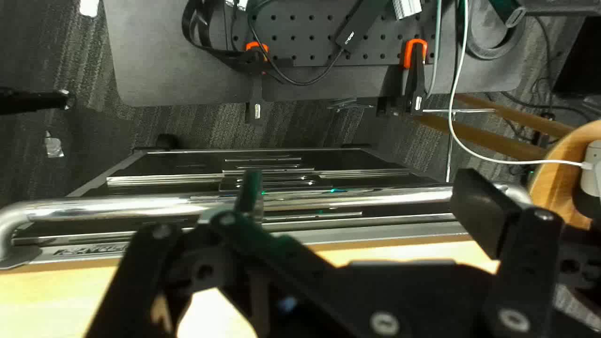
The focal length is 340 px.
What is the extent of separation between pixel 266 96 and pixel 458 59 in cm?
29.1

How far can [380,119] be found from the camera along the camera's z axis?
4.315 ft

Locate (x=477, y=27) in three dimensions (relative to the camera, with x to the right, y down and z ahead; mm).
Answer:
(255, -202, 503)

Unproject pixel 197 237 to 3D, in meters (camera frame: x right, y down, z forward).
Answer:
(-0.035, 0.024, 0.114)

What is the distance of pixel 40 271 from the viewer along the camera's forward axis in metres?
0.344

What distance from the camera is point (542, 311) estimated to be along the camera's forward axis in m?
0.072

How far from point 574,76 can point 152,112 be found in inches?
62.74

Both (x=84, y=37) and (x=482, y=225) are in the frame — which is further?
(x=84, y=37)

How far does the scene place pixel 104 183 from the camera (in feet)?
2.137

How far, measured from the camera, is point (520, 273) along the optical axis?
84mm

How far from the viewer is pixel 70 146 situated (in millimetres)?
1120

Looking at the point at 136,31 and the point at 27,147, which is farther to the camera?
the point at 27,147

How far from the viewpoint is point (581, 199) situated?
550 millimetres

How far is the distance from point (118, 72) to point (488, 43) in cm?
51.9

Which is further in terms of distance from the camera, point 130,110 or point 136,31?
point 130,110

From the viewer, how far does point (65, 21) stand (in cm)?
102.7

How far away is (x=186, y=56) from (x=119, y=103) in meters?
0.818
